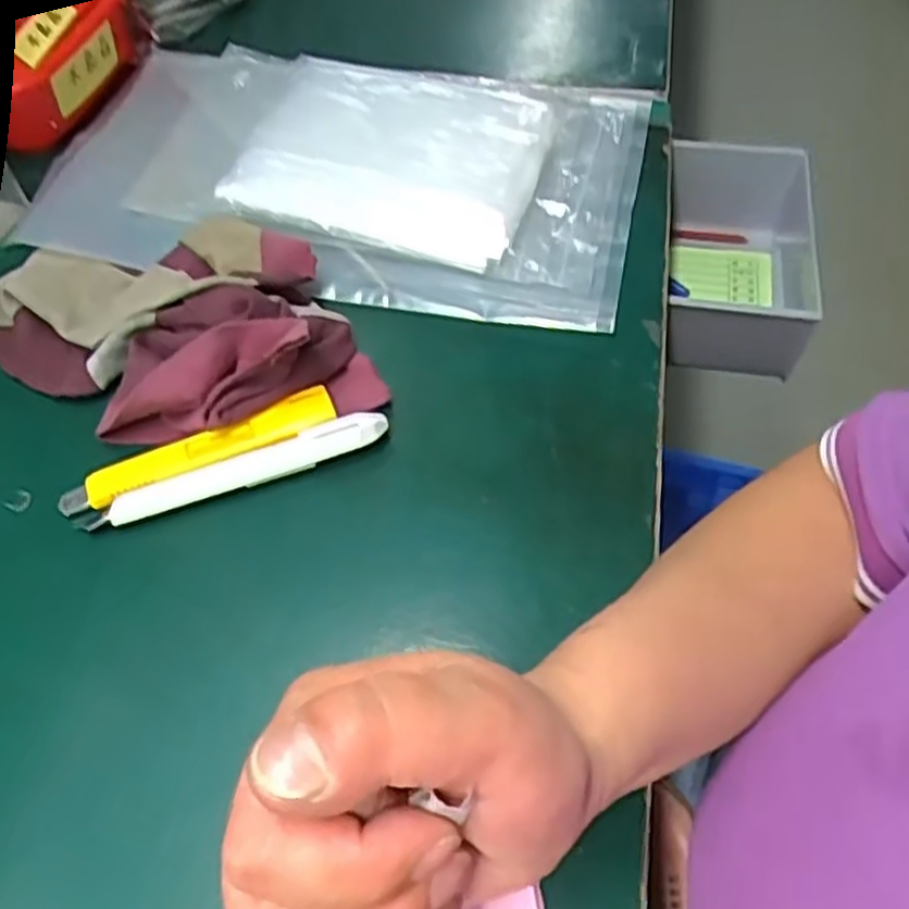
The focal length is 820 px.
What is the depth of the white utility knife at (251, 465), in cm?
36.7
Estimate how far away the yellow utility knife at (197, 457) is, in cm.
37.4
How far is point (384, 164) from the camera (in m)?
0.454
